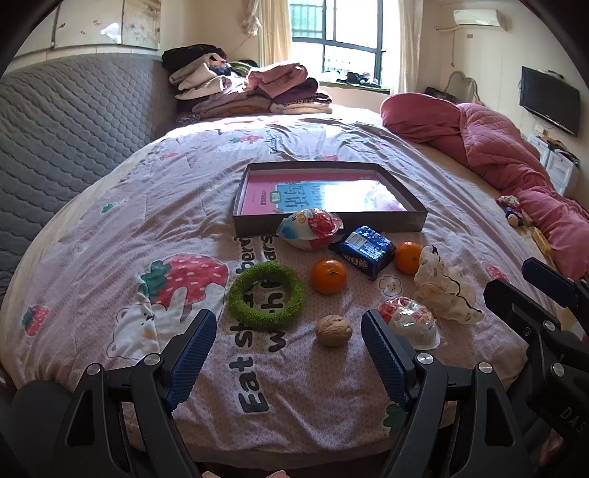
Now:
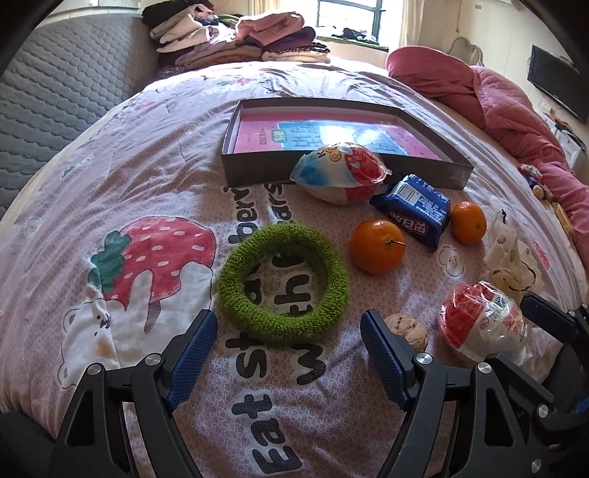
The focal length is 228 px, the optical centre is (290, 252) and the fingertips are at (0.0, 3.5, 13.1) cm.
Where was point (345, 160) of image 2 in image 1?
[308, 222]
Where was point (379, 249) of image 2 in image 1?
[325, 277]
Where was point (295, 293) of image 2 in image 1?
[273, 303]
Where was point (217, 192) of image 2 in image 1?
[229, 240]
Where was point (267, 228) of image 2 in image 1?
[258, 264]
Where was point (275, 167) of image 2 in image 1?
[269, 224]
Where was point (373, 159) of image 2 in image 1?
[327, 220]
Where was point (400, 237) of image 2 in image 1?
[342, 270]
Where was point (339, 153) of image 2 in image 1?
[304, 217]
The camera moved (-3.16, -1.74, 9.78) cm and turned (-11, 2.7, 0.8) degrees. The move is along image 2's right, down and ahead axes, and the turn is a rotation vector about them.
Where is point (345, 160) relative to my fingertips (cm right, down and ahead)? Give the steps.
Same point in image 1: (308, 222)
Lens distortion: too large to triangulate
Depth ~ 14.8 cm
Right of the camera ~ 3.9 cm
Down from the camera ~ -6.4 cm
Offset = (right, down, depth) - fingertips = (3.9, -6.4, 14.8) - (0.0, 3.5, 13.1) = (3.9, -9.9, 1.7) cm
Between the fingers? no
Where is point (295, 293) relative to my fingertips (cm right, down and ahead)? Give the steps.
Same point in image 1: (273, 303)
Lens distortion: small
Corrected for the turn = (273, 303) rotated by (11, -2.7, -0.8) degrees = (263, 259)
Shift in y = 259 - 293 = -34 px
Pixels from centre = 259 - 252 = 7 px
Depth = (focal length * move down - pixels from centre * move ahead) / shift = (228 * (-1.74) - 7 * 9.78) / (-34) = (-396.72 - 68.46) / (-34) = -465.18 / (-34) = 13.7 cm
Right of the camera = (x - centre x) * depth / focal length = (295 - 290) * 13.7 / 228 = 0.3 cm
Down from the camera = (y - centre y) * depth / focal length = (293 - 252) * 13.7 / 228 = 2.5 cm
Offset = (right, down, depth) - fingertips = (0.3, 2.5, 13.7) - (0.0, 3.5, 13.1) = (0.3, -1.0, 0.6) cm
Between the fingers? maybe
